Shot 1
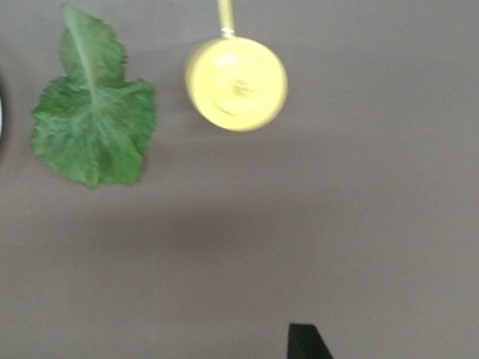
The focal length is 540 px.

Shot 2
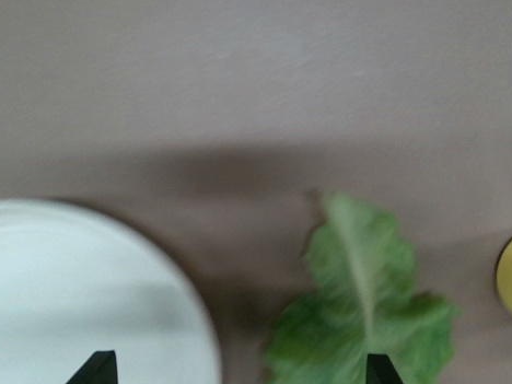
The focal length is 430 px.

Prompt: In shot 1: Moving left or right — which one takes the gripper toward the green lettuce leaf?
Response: left

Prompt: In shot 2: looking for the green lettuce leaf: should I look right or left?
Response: right

